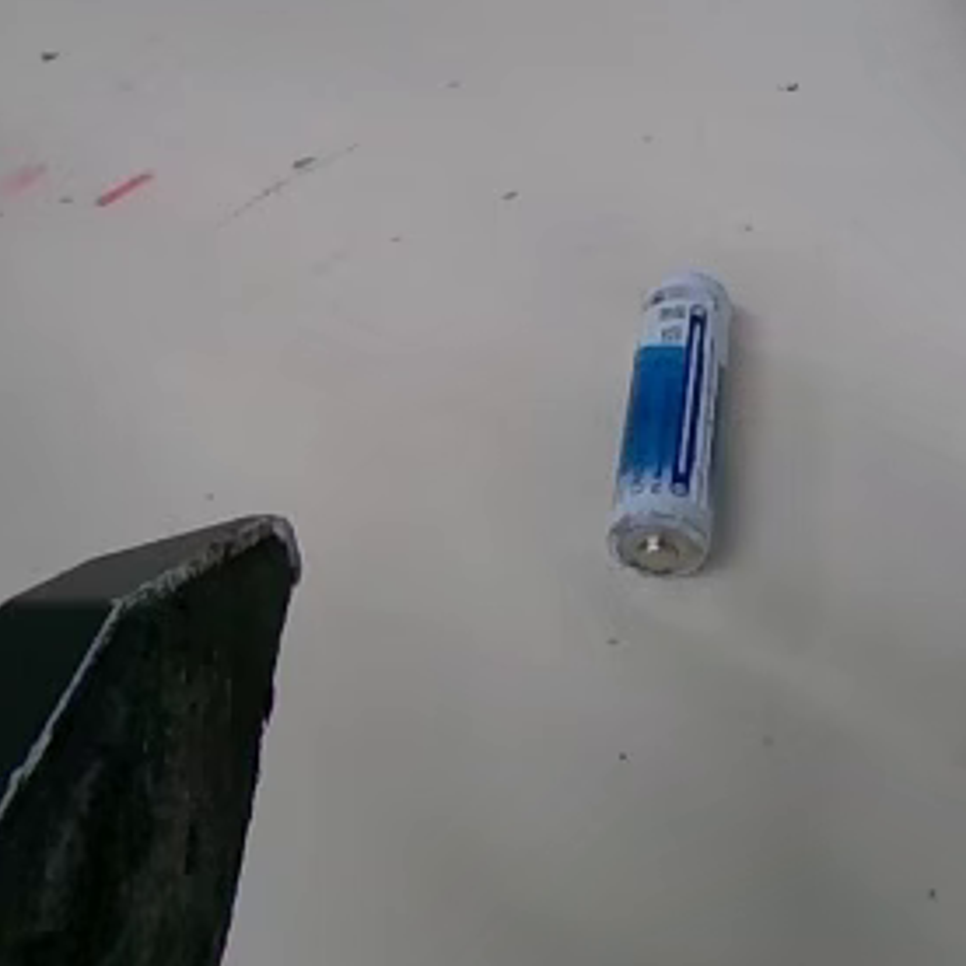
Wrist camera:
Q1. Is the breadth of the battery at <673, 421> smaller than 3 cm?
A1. yes

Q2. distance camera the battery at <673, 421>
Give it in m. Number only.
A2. 0.188

